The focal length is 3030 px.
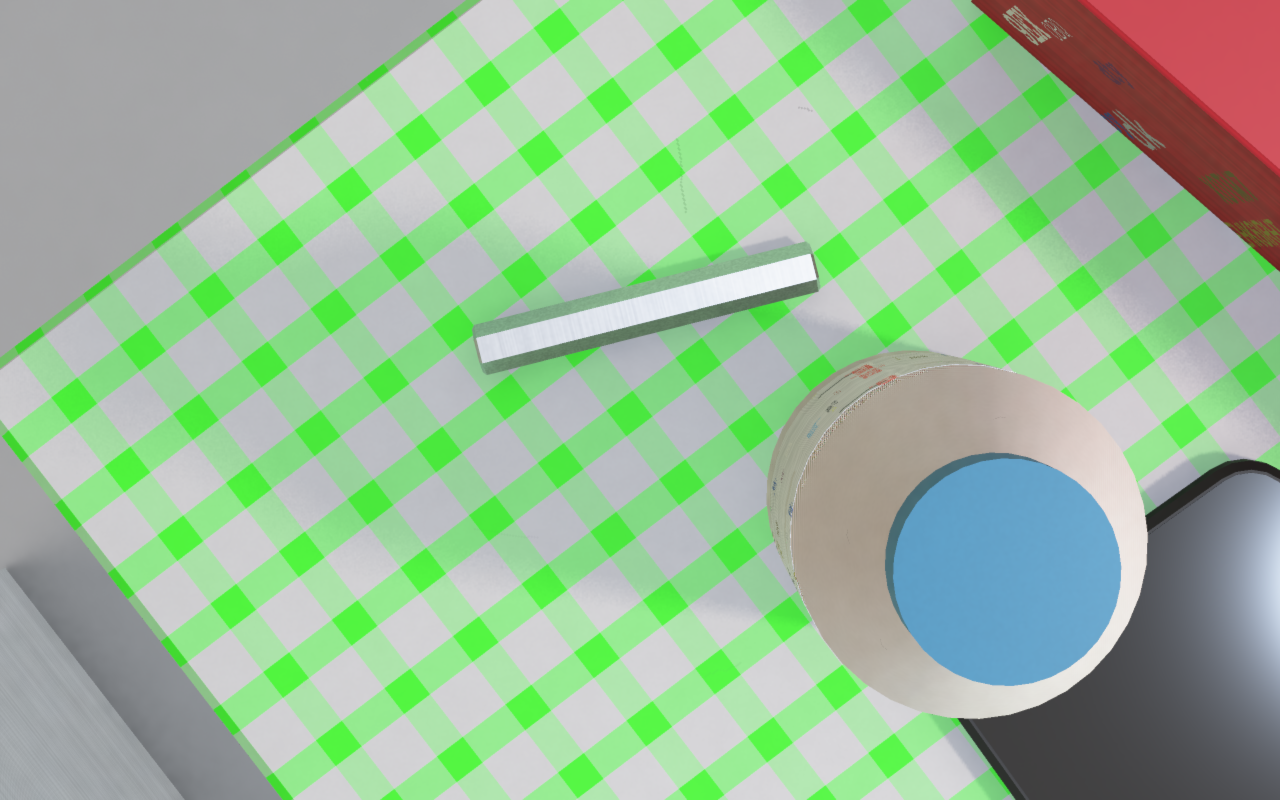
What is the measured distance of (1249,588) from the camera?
1.734 ft

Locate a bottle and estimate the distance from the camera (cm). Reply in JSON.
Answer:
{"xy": [957, 531], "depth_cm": 39.8}

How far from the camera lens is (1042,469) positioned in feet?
1.304

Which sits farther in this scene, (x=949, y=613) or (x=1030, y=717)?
(x=1030, y=717)

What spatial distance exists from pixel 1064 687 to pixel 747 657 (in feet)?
0.351

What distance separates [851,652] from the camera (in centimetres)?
43.6

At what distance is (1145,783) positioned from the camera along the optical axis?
0.530 metres

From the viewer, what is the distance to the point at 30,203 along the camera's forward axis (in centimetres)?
136.9

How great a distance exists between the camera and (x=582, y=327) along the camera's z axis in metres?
0.527

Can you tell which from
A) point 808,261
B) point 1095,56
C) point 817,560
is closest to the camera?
point 817,560

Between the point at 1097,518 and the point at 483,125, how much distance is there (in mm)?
173

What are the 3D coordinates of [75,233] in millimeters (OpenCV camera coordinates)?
(-255, -75, 1370)

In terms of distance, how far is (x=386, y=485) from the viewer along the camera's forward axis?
21.09 inches

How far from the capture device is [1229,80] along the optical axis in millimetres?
455

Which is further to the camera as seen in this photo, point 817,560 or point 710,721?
point 710,721

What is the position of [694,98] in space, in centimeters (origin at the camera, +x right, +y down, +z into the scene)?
(1.0, -5.3, 53.3)

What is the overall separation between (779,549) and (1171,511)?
0.073 meters
